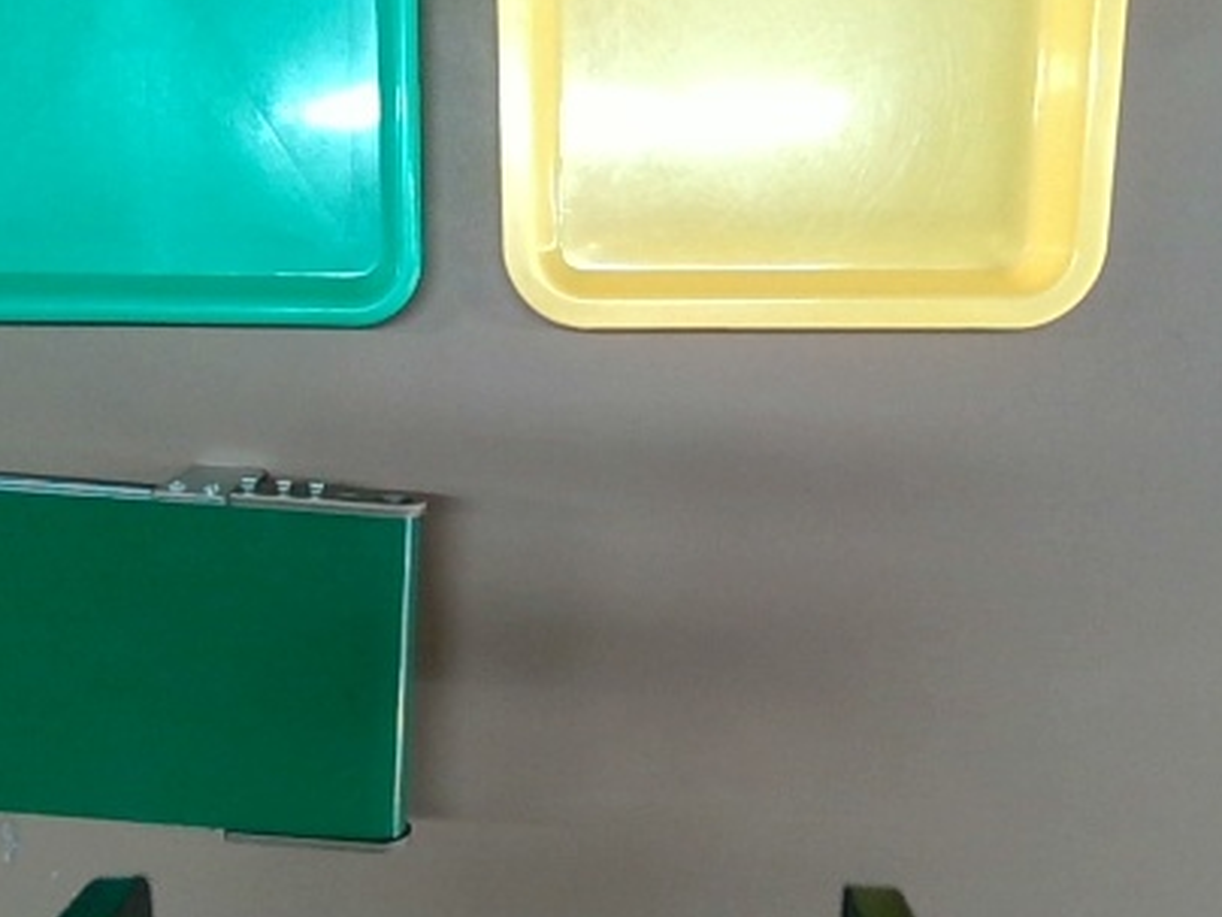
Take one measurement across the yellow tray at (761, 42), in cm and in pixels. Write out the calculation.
True span ~ 26.4 cm
Endpoints: (503, 42), (1120, 42)
Span in pixels = 1120 - 503 = 617 px
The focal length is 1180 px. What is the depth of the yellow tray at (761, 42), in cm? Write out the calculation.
Distance from the camera = focal length * true span / span in pixels = 1180 * 26.4 / 617 = 50.5 cm
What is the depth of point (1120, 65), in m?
0.498
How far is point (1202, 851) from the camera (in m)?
0.591
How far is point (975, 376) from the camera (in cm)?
54.6
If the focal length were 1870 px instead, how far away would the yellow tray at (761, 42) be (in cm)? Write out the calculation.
Distance from the camera = focal length * true span / span in pixels = 1870 * 26.4 / 617 = 80.0 cm
